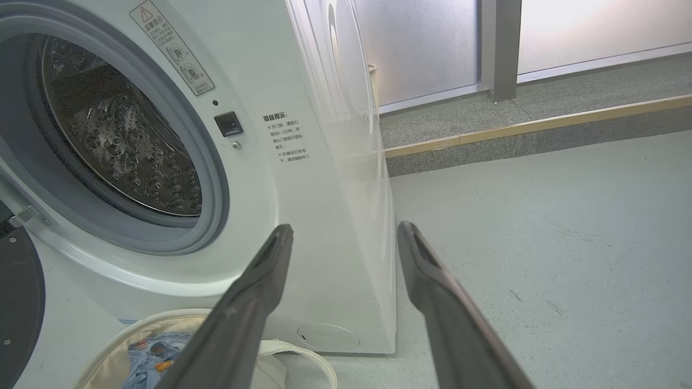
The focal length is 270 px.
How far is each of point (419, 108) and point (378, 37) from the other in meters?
0.327

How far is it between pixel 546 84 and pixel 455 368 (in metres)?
1.328

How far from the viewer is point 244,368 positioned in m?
0.063

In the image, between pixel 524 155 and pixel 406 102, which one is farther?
pixel 406 102

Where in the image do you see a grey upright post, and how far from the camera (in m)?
(500,48), 0.910 m

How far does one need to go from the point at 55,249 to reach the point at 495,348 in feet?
2.045

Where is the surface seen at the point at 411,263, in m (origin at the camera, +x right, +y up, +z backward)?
(0.023, -0.023, -0.089)

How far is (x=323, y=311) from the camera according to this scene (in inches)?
15.91

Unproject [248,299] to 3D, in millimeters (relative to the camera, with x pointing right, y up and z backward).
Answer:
(-26, -29, -73)

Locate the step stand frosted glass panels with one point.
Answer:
(427, 44)

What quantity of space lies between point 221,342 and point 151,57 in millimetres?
269

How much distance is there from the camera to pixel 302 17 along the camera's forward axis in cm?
20.1

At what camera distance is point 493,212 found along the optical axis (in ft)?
2.380

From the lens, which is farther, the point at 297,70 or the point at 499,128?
the point at 499,128

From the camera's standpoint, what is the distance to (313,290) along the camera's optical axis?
1.230ft

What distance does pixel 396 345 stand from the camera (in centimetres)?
50.0

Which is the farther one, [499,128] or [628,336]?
[499,128]

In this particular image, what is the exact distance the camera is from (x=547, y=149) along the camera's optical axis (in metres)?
0.866

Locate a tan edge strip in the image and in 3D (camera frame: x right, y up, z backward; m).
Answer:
(541, 124), at (0.624, 0.218, -0.825)

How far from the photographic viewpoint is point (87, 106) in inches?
18.78
